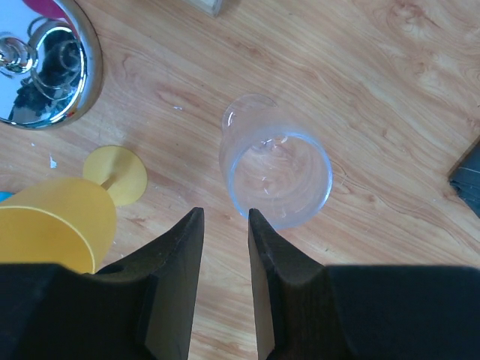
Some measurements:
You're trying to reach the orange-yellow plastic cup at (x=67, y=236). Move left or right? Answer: Left.
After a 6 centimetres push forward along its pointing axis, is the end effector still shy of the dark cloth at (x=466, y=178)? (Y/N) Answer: Y.
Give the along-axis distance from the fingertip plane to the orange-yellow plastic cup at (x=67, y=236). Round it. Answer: 0.02 metres.
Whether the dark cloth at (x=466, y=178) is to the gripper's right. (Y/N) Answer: Y.
